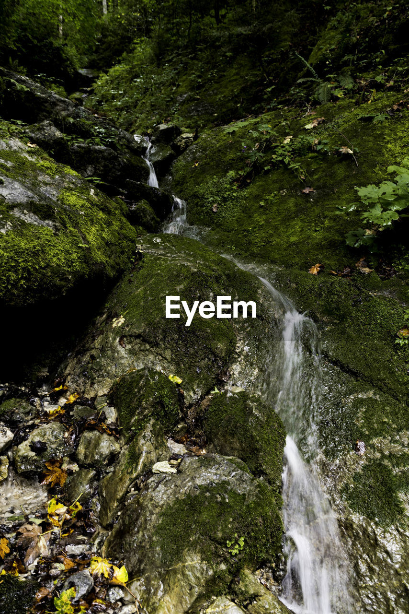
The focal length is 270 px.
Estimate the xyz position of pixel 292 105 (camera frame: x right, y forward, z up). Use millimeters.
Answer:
(2432, 7512, 5529)

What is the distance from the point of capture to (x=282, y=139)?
21.2ft

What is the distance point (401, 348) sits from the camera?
336cm

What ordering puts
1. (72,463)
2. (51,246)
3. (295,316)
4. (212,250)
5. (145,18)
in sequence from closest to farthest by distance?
1. (72,463)
2. (51,246)
3. (295,316)
4. (212,250)
5. (145,18)

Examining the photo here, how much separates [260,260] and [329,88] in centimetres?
538

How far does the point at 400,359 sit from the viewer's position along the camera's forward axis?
330 centimetres

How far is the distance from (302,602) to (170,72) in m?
16.4

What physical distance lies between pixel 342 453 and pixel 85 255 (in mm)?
3837

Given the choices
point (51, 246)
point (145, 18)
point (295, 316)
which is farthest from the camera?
point (145, 18)

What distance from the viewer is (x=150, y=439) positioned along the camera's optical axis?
276 centimetres

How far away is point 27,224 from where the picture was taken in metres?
3.18

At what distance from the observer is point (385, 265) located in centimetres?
421

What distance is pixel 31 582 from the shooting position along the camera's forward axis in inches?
71.3

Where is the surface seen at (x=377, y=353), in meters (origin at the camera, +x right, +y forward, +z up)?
(2.16, 3.41, -0.58)

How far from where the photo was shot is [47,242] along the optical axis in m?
3.25

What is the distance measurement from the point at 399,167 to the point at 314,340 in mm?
2955

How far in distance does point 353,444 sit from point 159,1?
21.3 m

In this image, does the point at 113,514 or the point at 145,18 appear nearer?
the point at 113,514

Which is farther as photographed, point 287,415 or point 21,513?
point 287,415

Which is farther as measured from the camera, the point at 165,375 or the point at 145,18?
the point at 145,18

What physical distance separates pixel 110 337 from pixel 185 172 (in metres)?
5.61

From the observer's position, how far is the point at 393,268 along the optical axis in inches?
164

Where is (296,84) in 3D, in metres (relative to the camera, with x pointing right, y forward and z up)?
(2.74, 8.11, 6.60)
